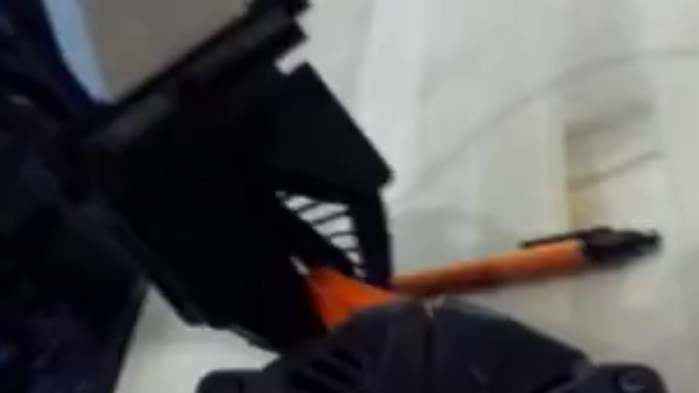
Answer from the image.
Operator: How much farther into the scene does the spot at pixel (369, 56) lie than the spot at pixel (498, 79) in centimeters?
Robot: 9.9 cm
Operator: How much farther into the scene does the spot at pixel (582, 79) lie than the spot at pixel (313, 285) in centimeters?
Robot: 13.2 cm
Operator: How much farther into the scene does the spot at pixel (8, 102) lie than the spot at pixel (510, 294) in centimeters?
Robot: 12.8 cm
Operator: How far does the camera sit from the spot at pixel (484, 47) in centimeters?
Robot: 49.9 cm
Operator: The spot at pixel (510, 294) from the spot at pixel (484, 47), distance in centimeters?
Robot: 18.5 cm
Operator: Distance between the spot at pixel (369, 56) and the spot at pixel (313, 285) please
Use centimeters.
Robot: 30.1 cm
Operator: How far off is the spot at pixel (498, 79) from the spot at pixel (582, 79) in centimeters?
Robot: 5.5 cm
